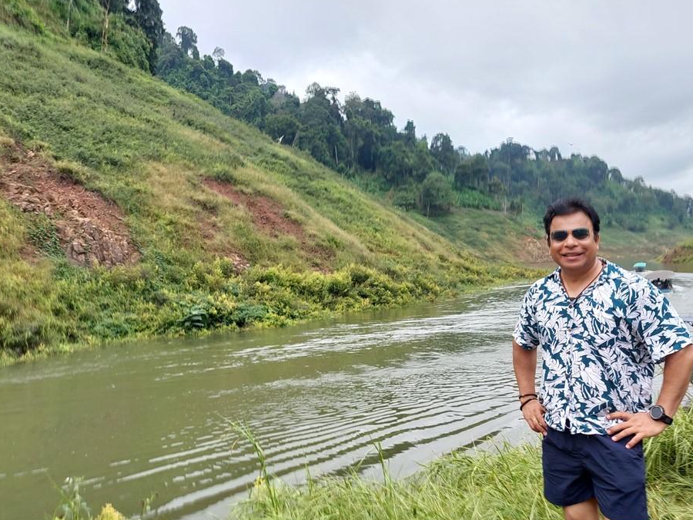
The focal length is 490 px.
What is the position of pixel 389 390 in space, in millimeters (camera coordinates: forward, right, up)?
(8893, 788, -2366)

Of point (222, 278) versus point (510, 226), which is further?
point (510, 226)

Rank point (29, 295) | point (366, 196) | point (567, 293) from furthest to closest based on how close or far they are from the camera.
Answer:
point (366, 196) > point (29, 295) > point (567, 293)

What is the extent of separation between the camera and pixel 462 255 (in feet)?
142

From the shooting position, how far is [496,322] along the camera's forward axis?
56.4 ft

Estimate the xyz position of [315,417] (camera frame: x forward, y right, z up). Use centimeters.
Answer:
(747, -45, -236)

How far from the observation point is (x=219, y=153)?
29.7 meters

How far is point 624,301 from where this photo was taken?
2113 millimetres

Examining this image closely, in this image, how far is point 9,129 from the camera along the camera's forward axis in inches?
778

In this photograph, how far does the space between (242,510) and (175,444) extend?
2634mm

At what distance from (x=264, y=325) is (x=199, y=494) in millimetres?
10812

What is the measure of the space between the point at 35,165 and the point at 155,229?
469cm

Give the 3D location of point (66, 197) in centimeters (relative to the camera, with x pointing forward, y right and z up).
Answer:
(1770, -957, 215)

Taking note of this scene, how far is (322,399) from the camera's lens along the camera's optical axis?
330 inches

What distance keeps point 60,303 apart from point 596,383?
45.8ft

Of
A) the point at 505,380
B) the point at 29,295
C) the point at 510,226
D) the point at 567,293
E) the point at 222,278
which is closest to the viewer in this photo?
the point at 567,293

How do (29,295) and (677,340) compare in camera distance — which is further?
(29,295)

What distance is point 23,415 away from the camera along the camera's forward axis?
7754mm

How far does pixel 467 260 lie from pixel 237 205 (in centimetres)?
2317

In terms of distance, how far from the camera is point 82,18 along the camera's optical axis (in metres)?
41.6

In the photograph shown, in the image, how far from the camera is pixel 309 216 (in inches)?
1056

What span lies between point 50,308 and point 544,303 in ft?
44.3

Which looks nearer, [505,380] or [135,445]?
[135,445]
